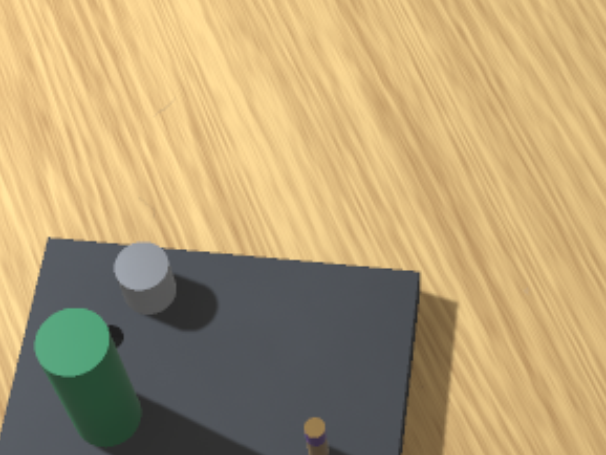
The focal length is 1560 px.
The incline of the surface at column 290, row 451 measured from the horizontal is 0 degrees.
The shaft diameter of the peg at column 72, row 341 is 0.023 m.
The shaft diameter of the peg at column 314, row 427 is 0.007 m.
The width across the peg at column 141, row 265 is 0.019 m.
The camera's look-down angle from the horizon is 62 degrees.
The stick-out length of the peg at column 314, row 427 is 0.024 m.
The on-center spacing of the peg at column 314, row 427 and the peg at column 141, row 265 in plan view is 0.088 m.
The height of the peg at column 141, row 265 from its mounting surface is 0.020 m.
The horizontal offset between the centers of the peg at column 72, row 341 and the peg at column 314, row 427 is 0.075 m.
